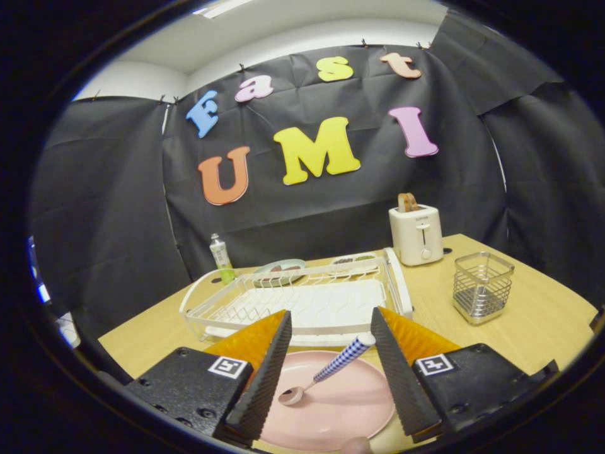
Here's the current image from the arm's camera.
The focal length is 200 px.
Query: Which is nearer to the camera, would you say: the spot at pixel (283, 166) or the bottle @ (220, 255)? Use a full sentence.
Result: Depth-wise, of the spot at pixel (283, 166) and the bottle @ (220, 255), the nearer is the bottle @ (220, 255).
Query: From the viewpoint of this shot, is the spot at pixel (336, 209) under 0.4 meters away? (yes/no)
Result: No.
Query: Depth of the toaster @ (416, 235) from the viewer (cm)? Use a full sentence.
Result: Looking through the camera, the toaster @ (416, 235) is about 48.8 centimeters away.
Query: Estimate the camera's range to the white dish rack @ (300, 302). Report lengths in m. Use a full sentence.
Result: In this image, the depth of the white dish rack @ (300, 302) is roughly 0.450 meters.
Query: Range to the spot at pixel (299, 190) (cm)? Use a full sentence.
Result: The spot at pixel (299, 190) has a depth from the camera of 90.6 centimeters.
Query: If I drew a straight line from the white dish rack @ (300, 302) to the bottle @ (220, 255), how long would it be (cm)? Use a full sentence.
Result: The direct distance between the white dish rack @ (300, 302) and the bottle @ (220, 255) works out to 41.0 centimeters.
